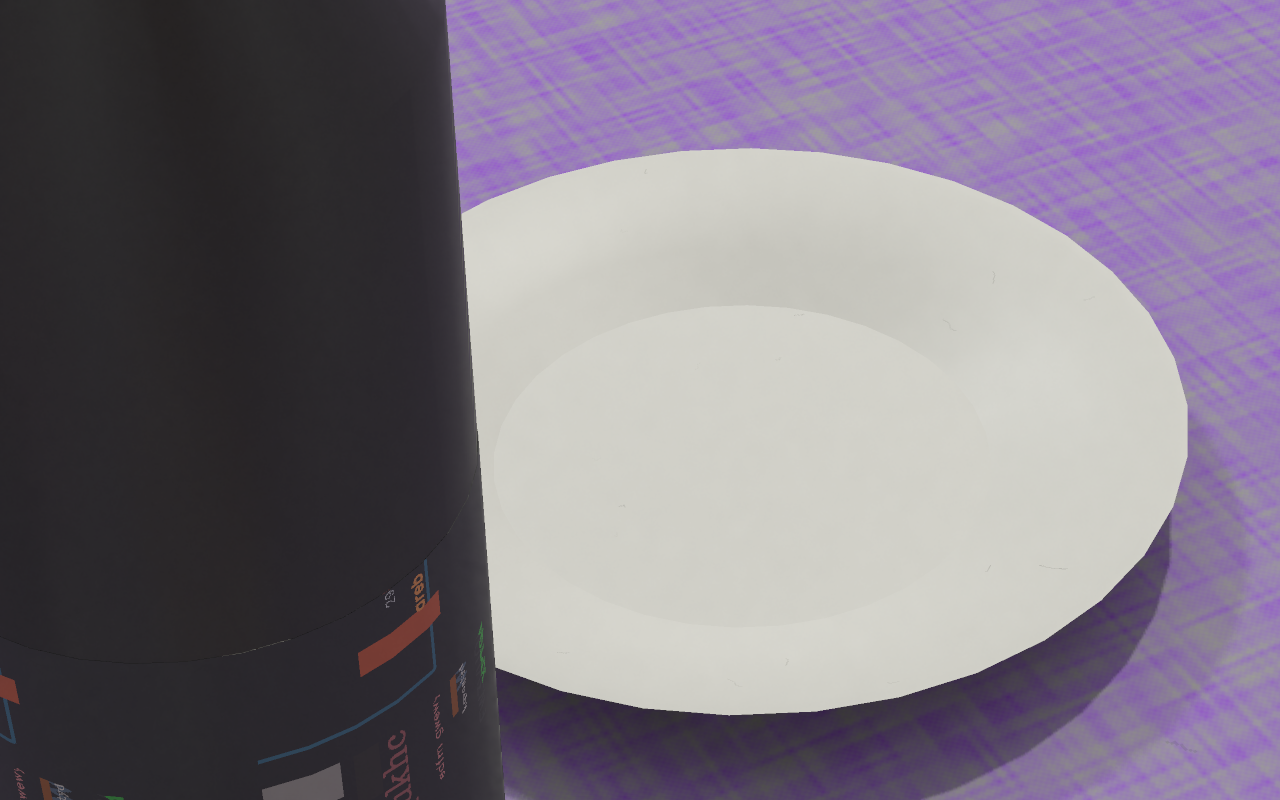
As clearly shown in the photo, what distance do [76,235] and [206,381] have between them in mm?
28

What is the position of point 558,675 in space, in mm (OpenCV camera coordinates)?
(-16, 55, 622)

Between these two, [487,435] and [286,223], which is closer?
[286,223]

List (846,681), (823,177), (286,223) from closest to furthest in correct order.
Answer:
(286,223), (846,681), (823,177)

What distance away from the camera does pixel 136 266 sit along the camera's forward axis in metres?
0.390

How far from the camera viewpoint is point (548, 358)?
2.381 feet

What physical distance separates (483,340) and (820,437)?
0.083m

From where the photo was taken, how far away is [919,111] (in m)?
0.810

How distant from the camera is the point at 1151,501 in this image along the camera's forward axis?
659mm

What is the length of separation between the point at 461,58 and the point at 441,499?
402mm

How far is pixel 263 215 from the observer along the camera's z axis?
392 millimetres

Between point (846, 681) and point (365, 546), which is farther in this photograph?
point (846, 681)

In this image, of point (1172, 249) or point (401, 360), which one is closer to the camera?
point (401, 360)

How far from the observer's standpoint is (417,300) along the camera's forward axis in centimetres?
42.3

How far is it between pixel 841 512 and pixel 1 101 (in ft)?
1.083

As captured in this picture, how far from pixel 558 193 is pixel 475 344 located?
0.051m

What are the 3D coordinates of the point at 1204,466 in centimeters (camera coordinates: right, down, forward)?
(12.7, 1.5, 69.7)

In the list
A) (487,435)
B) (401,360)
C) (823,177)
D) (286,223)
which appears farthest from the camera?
(823,177)

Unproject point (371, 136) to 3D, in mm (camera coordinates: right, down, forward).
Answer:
(-35, -34, 399)

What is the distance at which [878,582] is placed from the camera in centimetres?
66.4

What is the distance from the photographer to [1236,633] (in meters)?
0.655

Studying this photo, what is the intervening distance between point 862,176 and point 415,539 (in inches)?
13.03

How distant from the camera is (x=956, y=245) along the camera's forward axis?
0.739 meters
